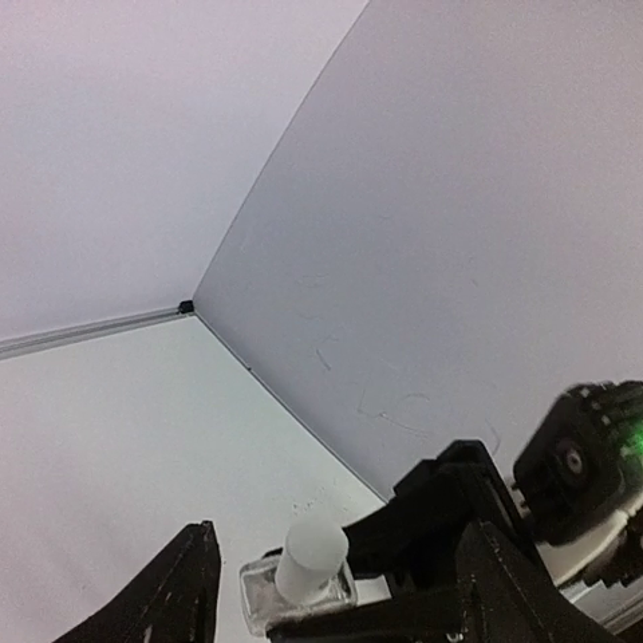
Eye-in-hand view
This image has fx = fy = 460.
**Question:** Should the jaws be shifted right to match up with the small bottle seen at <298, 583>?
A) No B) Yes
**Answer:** A

